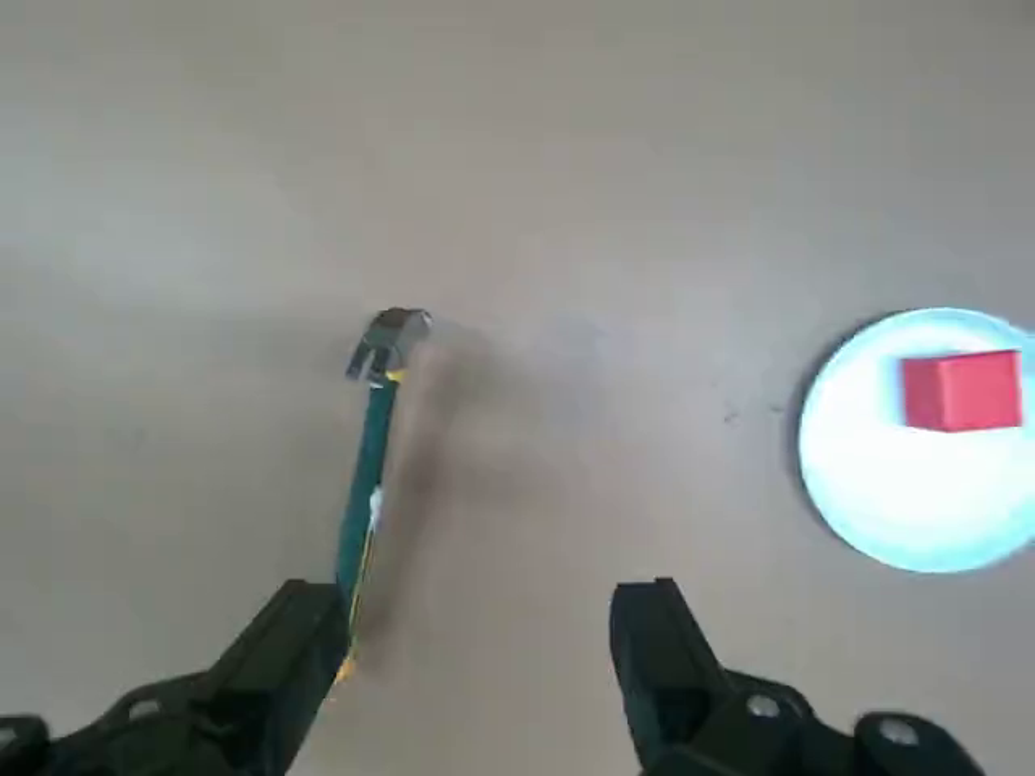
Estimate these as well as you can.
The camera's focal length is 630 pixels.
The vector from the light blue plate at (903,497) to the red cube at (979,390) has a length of 0.093 meters.
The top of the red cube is 0.047 meters above the table.
